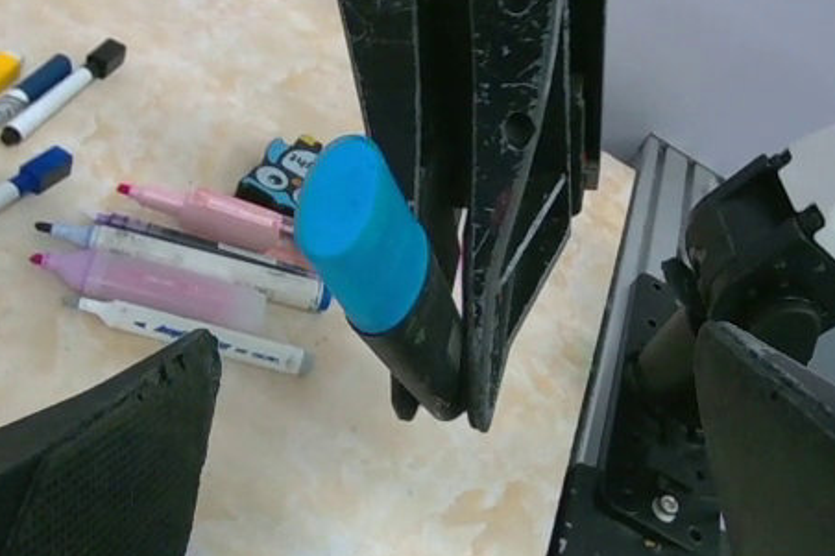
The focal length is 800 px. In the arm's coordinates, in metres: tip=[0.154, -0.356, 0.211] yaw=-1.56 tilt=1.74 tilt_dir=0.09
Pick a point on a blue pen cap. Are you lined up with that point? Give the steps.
Blue pen cap: at (359, 231)
Where the gripper would land if lowered vertically: below the image
Offset right in the image ≈ -0.025 m
Offset up in the image ≈ 0.004 m
Image right, in the arm's axes = (cos(yaw), sin(yaw)) = (cos(-1.56), sin(-1.56)) = (0.011, -1.000)
Image up, in the arm's axes = (-sin(yaw), cos(yaw)) = (1.000, 0.011)
Move = offset right × image right + offset up × image up = -0.025 × (0.011, -1.000) + 0.004 × (1.000, 0.011) = (0.004, 0.025) m
New position = tip + move = (0.154, -0.356) + (0.004, 0.025) = (0.158, -0.331) m
Length of the move = √(0.004² + 0.025²) = 0.025 m
Lined up (within 0.02 m)? 0.025 ≥ 0.02, so no
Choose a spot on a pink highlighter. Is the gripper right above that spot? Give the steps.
Pink highlighter: at (104, 276)
Where the gripper would land if lowered vertically: below the image
Offset right in the image ≈ -0.092 m
Offset up in the image ≈ 0.156 m
Image right, in the arm's axes = (cos(yaw), sin(yaw)) = (cos(-1.56), sin(-1.56)) = (0.011, -1.000)
Image up, in the arm's axes = (-sin(yaw), cos(yaw)) = (1.000, 0.011)
Move = offset right × image right + offset up × image up = -0.092 × (0.011, -1.000) + 0.156 × (1.000, 0.011) = (0.155, 0.094) m
New position = tip + move = (0.154, -0.356) + (0.155, 0.094) = (0.309, -0.262) m
Length of the move = √(0.155² + 0.094²) = 0.181 m
Lined up (within 0.02 m)? 0.181 ≥ 0.02, so no
